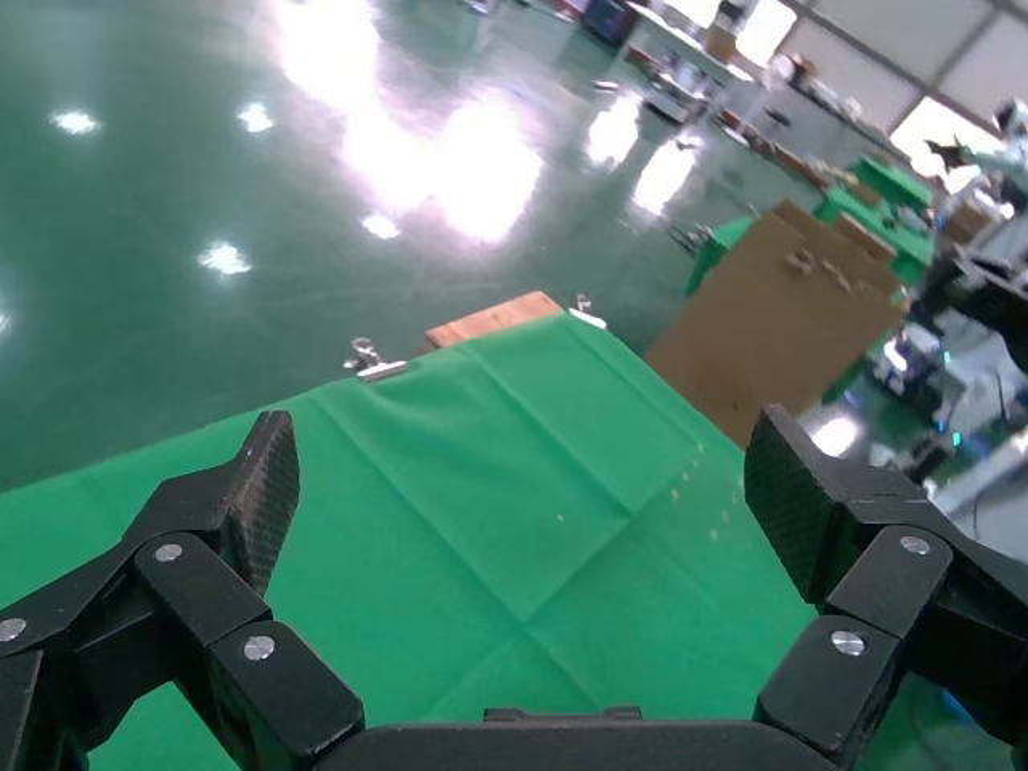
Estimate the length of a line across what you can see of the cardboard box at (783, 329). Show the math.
Actual span ≈ 40.8 cm
Opposite edges: (716, 268), (836, 377)
Apparent span = √((836 - 716)² + (377 - 268)²) = 162 px
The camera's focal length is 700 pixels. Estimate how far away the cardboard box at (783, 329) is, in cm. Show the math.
Depth = focal length × actual span / apparent span = 700 × 40.8 / 162 = 176.3 cm
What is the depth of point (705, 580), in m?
0.88
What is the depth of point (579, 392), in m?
1.05
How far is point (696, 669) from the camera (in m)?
0.77
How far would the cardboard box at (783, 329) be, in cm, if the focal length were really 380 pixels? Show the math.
Depth = focal length × actual span / apparent span = 380 × 40.8 / 162 = 95.7 cm
